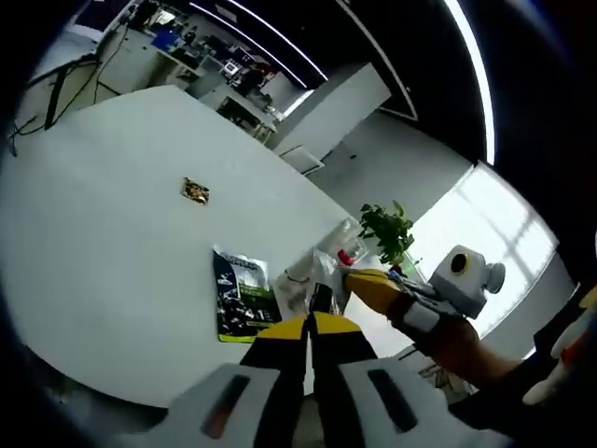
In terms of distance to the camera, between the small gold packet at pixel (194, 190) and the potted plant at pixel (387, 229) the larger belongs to the potted plant.
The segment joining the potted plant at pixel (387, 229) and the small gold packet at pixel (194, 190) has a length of 92.5 cm.
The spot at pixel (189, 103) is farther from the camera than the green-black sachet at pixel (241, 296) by 40.9 cm.
